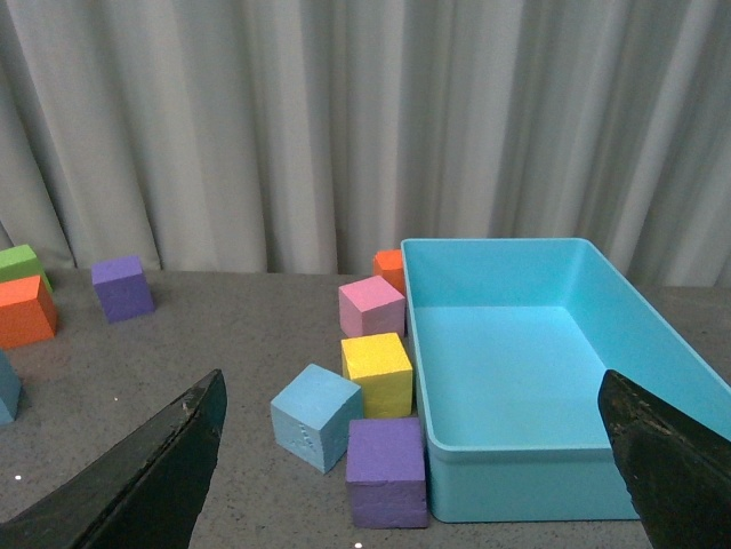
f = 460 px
The bench at column 229, row 343 is at a depth of 566 millimetres.
Looking at pixel column 378, row 184 and the light-blue bin at column 525, row 491, the one further back is pixel column 378, row 184.
The camera sees the pink cube at column 371, row 305 at a depth of 524 millimetres.
Of the pair the marked blue block at column 316, row 414 and pixel column 300, row 66, the one farther out is pixel column 300, row 66.
From pixel column 378, row 184 to the yellow cube at column 378, row 374 it is 333 millimetres.
The additional distance from the camera to the yellow cube at column 378, row 374, beyond the purple cube at column 385, row 469, is 90 millimetres.
Looking through the camera, pixel column 688, row 102 is about 586 millimetres away.
From the lens, pixel column 693, row 17 is about 526 millimetres away.
